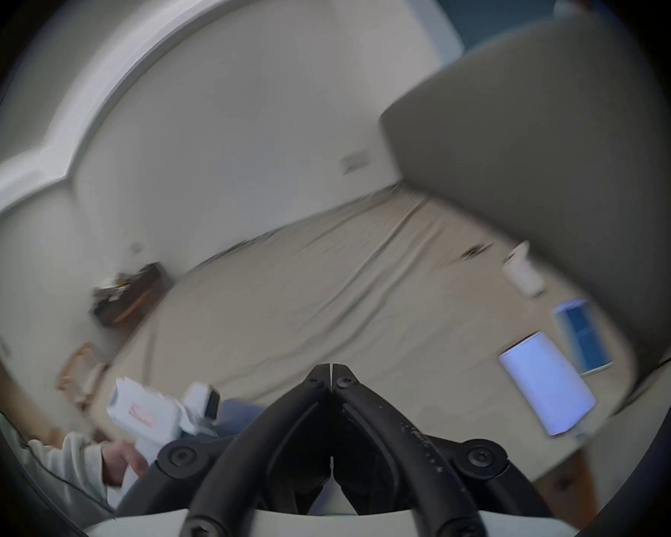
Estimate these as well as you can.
**Question:** Is the spot at pixel <283, 360> farther from the camera than the spot at pixel <318, 122>, or is it the other way around?
**Answer:** the spot at pixel <318, 122>

**Question:** Is distance camera to the spot at pixel <459, 236> smaller than 30 cm? Reply YES or NO.
**Answer:** NO.

**Question:** Which one's further back, the spot at pixel <421, 355> or the spot at pixel <157, 234>?
**Answer:** the spot at pixel <157, 234>

**Question:** Guess how far the spot at pixel <189, 270> is from the lens. A rough figure will do.
**Answer:** That's 166 cm.

